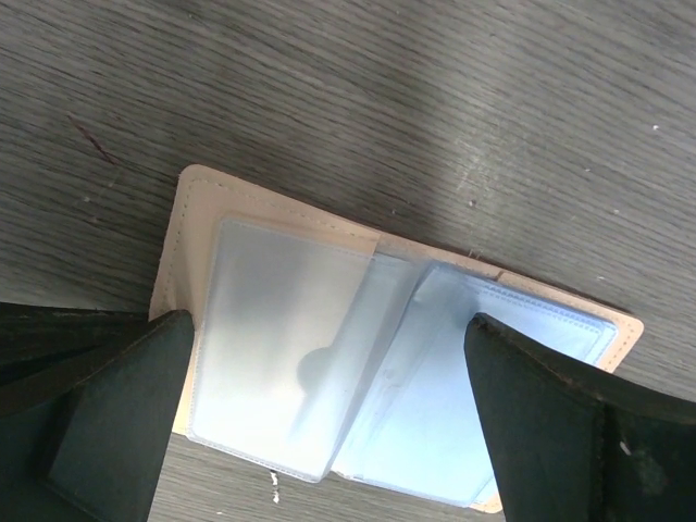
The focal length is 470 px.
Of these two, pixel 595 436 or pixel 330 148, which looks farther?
pixel 330 148

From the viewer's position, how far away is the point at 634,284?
0.160 m

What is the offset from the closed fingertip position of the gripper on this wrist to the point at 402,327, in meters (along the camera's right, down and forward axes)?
(0.026, 0.002, 0.009)

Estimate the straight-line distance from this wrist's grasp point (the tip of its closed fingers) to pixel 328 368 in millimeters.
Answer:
22

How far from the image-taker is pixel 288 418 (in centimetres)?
17.1

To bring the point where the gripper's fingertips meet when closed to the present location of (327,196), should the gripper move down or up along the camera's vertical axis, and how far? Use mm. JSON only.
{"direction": "up", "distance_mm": 39}

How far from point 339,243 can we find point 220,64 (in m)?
0.060

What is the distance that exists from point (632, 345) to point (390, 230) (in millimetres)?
99

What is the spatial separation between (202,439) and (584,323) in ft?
0.476

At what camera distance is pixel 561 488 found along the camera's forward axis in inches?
3.45

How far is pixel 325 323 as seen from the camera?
0.508 feet

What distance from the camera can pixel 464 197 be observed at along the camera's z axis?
144 millimetres

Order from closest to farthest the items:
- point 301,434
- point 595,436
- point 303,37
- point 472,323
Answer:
point 595,436
point 303,37
point 472,323
point 301,434

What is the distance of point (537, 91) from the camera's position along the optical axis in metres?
0.132

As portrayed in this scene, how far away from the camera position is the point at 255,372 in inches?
6.38

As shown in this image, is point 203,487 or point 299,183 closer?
point 299,183

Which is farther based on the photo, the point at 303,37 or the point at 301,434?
the point at 301,434

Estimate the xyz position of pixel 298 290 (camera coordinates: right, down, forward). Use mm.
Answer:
(-16, 10, 150)

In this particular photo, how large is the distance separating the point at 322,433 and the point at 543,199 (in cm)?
11.3

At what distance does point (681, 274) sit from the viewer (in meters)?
0.159

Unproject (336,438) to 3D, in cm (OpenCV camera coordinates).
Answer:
(-0.4, 6.7, 17.7)

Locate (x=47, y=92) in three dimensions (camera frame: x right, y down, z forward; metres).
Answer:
(-0.082, -0.046, 0.125)

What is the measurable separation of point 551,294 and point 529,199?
35mm

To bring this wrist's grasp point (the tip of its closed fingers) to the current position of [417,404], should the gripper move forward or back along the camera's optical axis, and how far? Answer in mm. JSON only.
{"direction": "forward", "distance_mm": 23}

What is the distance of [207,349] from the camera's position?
158 mm

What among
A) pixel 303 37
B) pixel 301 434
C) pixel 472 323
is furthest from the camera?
pixel 301 434

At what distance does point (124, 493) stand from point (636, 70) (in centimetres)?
16.7
